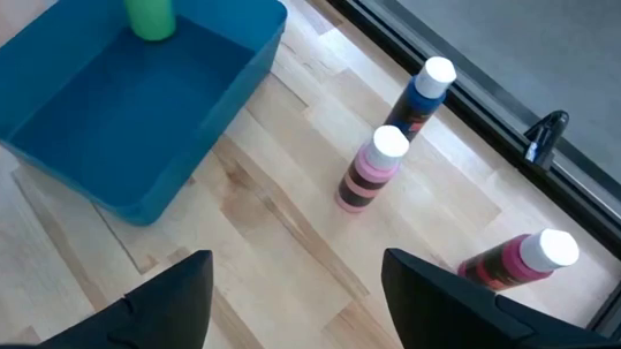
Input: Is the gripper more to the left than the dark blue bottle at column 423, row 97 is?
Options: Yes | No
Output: Yes
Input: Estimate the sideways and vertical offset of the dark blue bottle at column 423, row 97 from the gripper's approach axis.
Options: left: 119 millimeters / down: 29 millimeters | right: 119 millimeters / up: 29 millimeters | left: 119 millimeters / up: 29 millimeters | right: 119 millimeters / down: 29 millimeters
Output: right: 119 millimeters / up: 29 millimeters
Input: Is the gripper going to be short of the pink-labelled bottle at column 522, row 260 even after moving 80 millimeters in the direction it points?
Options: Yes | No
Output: Yes
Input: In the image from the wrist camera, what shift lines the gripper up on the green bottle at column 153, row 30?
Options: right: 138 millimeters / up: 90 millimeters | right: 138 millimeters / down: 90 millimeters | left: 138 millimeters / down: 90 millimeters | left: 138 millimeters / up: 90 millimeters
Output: left: 138 millimeters / up: 90 millimeters
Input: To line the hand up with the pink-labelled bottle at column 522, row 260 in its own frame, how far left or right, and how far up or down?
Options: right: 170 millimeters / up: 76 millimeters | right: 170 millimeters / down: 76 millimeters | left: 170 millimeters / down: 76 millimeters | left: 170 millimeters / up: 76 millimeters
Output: right: 170 millimeters / down: 76 millimeters
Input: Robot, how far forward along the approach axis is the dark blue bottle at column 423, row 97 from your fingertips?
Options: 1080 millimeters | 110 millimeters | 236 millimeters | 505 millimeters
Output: 236 millimeters
